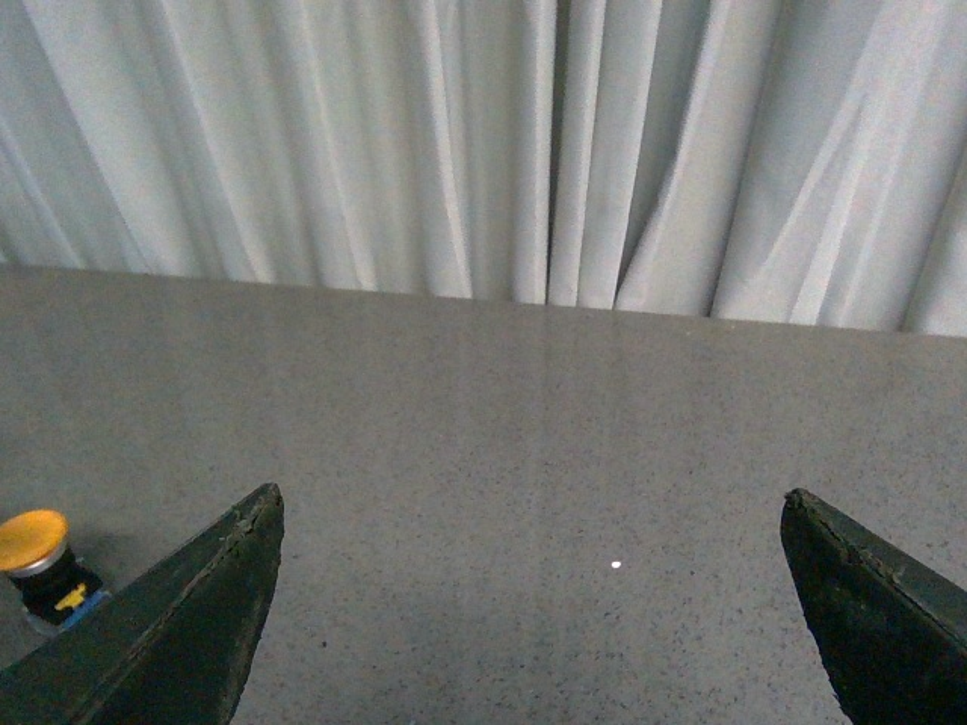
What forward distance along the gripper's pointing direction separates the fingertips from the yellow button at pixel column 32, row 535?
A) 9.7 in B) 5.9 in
B
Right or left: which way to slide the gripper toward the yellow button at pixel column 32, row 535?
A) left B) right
A
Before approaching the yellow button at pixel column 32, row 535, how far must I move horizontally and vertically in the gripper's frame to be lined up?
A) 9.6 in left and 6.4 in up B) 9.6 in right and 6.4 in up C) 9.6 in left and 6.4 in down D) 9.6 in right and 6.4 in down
C
